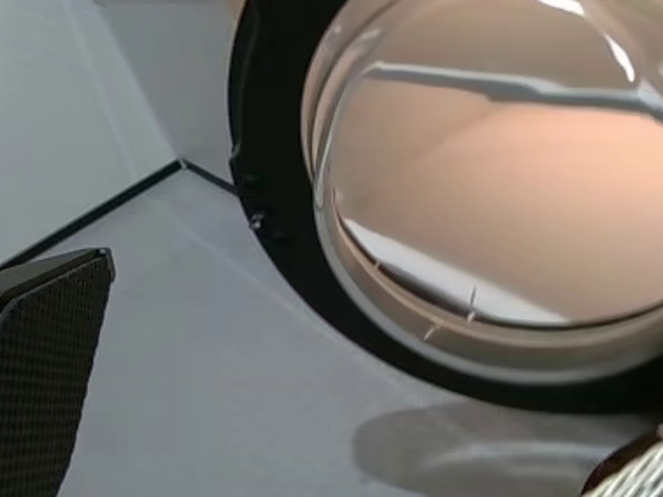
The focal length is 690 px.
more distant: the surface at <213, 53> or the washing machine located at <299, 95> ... The surface at <213, 53>
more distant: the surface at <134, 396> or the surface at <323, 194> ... The surface at <134, 396>
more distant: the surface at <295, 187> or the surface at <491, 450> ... The surface at <491, 450>
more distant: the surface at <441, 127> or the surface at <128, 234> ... The surface at <128, 234>
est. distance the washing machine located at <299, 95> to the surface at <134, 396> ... 744 mm
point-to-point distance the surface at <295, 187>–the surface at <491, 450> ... 426 mm
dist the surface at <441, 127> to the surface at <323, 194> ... 78 mm
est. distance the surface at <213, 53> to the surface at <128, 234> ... 569 mm
